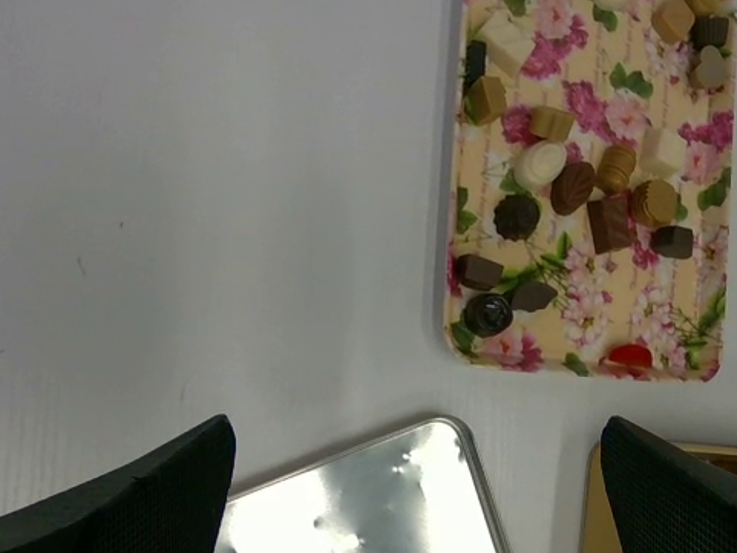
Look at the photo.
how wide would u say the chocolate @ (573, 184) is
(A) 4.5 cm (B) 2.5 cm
B
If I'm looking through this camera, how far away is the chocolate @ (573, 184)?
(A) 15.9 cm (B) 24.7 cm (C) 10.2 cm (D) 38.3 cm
D
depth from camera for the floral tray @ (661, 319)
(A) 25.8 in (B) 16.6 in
B
